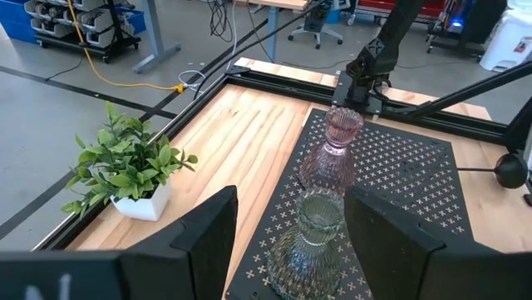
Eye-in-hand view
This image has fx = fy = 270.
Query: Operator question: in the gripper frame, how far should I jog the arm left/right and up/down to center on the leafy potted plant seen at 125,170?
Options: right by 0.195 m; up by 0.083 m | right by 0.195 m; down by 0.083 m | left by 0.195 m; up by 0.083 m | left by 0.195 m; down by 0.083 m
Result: left by 0.195 m; down by 0.083 m
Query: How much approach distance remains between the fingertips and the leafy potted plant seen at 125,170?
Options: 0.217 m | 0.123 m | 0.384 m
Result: 0.217 m
